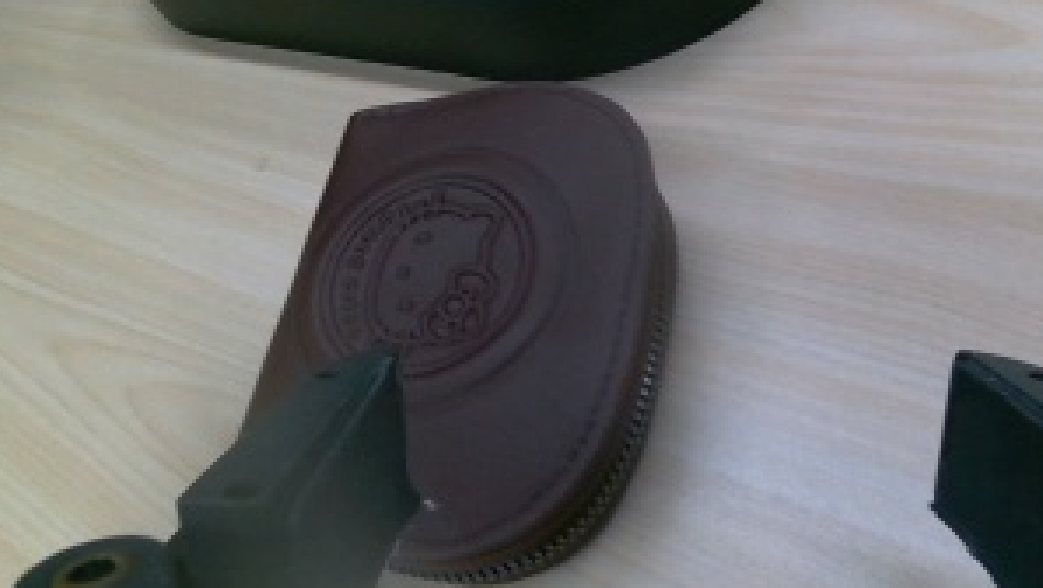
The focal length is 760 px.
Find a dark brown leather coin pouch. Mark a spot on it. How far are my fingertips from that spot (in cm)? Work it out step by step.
Where the fingertips would meet: pixel (664, 390), depth ≈ 11.2 cm
Dark brown leather coin pouch: pixel (488, 264), depth ≈ 15.6 cm
Ahead = object depth - fingertip depth = 15.6 - 11.2 = 4.4 cm
Right of the fingertips ≈ -3.3 cm
Down from the fingertips ≈ -2.3 cm
Distance = sqrt(ahead^2 + right^2 + down^2) = sqrt(4.4^2 + (-3.3)^2 + (-2.3)^2) = 6.0 cm
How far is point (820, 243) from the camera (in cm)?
17.4
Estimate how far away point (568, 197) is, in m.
0.158
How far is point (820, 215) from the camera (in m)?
0.178
